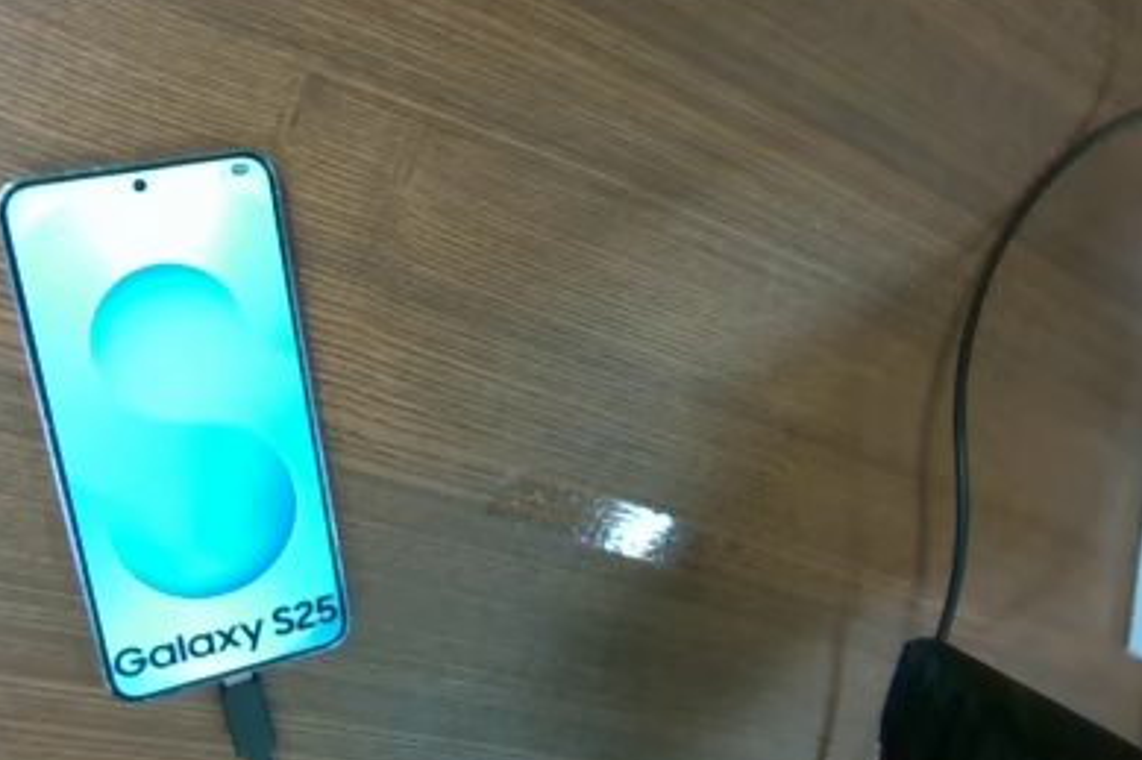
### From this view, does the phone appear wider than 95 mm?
No

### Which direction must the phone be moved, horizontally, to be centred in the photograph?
Right

